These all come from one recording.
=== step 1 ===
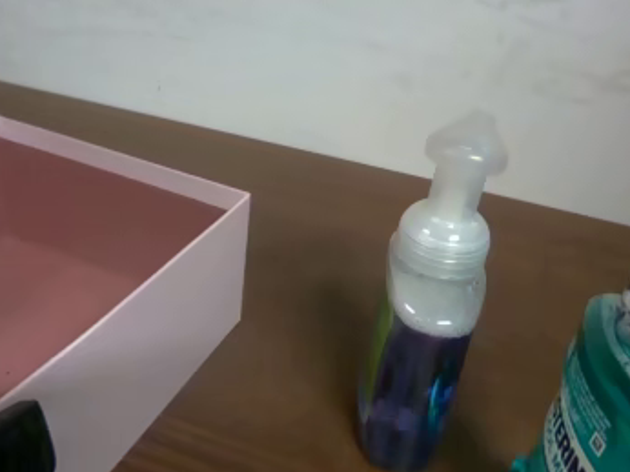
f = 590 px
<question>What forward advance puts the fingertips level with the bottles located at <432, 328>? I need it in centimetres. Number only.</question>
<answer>13.8</answer>
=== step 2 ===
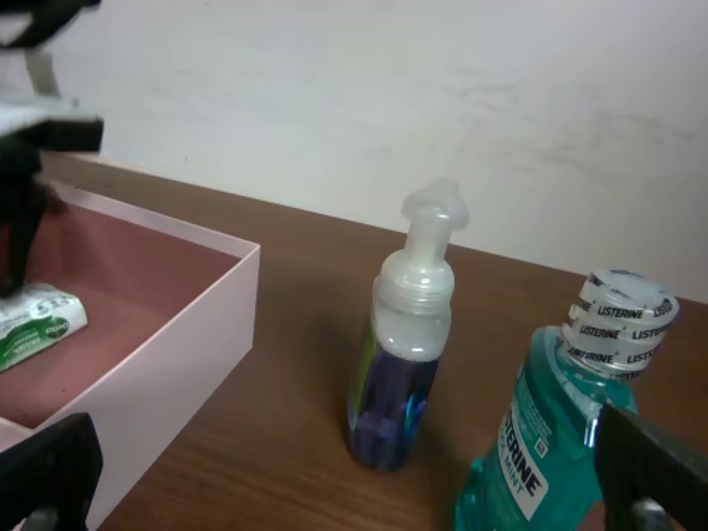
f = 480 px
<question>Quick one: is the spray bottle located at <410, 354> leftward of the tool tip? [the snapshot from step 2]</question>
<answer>No.</answer>
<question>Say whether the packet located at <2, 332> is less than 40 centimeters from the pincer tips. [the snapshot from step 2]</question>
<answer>Yes.</answer>
